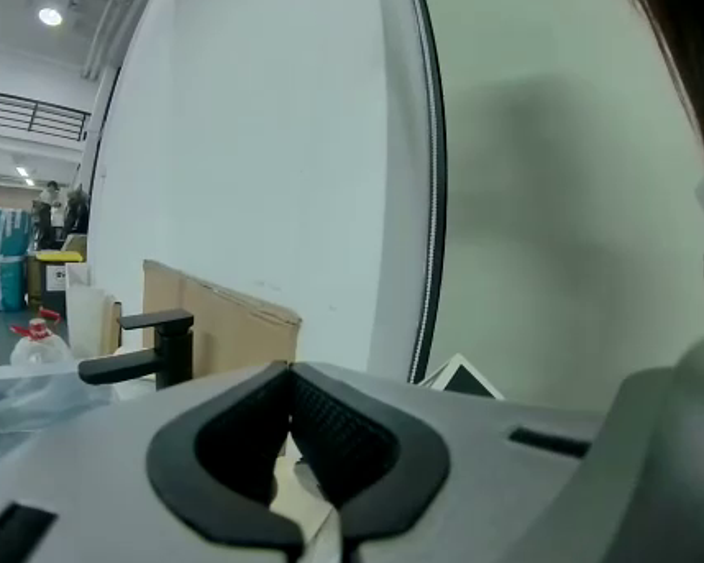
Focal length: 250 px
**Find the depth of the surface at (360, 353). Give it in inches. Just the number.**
10.1

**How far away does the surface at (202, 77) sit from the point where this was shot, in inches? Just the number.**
16.8

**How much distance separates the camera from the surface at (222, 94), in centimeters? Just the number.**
37.8

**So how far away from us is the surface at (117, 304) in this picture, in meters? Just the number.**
0.738

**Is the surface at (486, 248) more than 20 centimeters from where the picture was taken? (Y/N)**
Y

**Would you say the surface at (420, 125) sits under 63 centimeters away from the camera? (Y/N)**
Y

